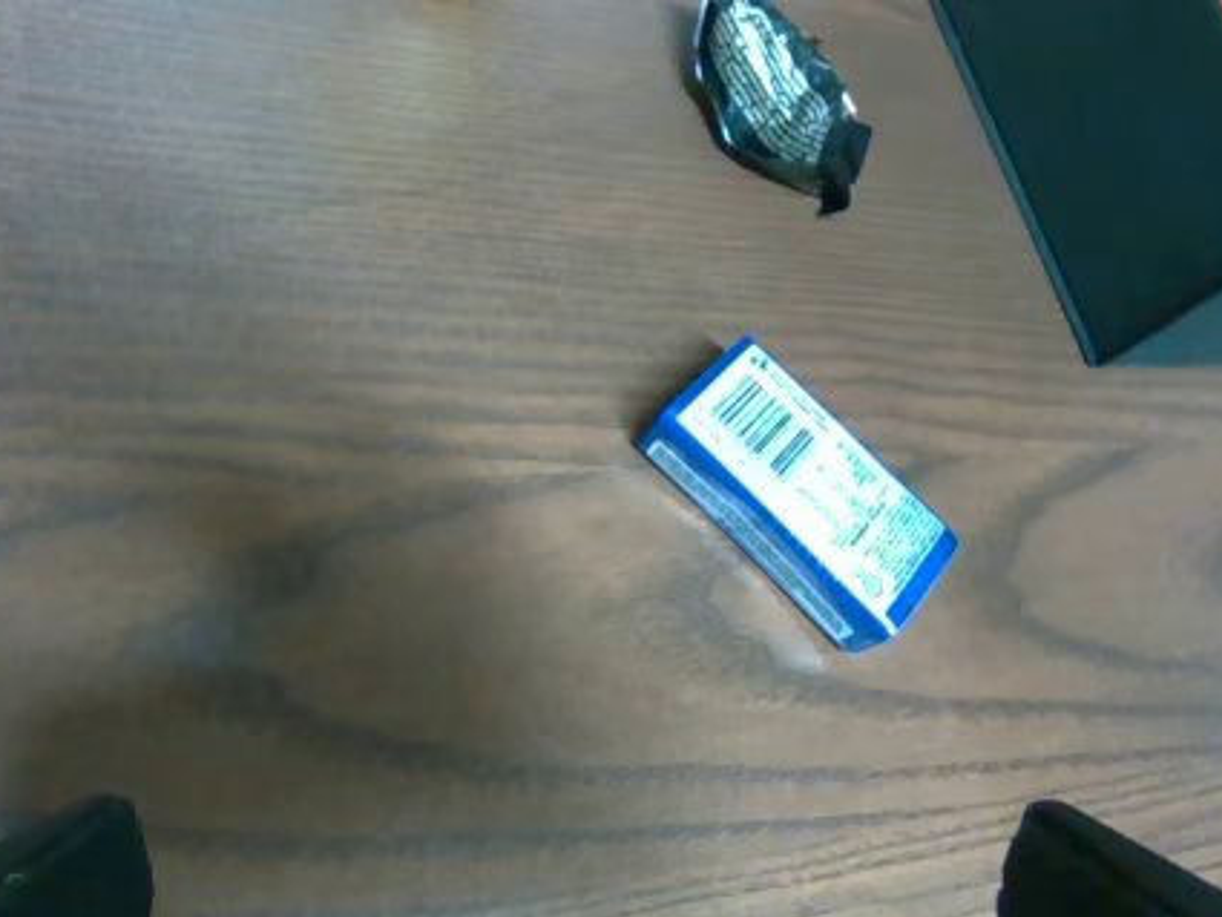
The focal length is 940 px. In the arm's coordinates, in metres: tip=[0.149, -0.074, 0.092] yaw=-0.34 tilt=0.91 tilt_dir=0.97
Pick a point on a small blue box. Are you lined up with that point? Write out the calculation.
Small blue box: pixel (754, 449)
Spot straight below the gripper: (397, 887)
Offset right in the image ≈ 0.074 m
Offset up in the image ≈ 0.098 m
Image right, in the arm's axes = (cos(yaw), sin(yaw)) = (cos(-0.34), sin(-0.34)) = (0.943, -0.333)
Image up, in the arm's axes = (-sin(yaw), cos(yaw)) = (0.333, 0.943)
Move = offset right * image right + offset up * image up = 0.074 * (0.943, -0.333) + 0.098 * (0.333, 0.943) = (0.102, 0.068) m
Target = tip + move = (0.149, -0.074) + (0.102, 0.068) = (0.251, -0.006) m
Distance to move = sqrt(0.102^2 + 0.068^2) = 0.123 m
Lined up (within 0.02 m)? 0.123 >= 0.02, so no
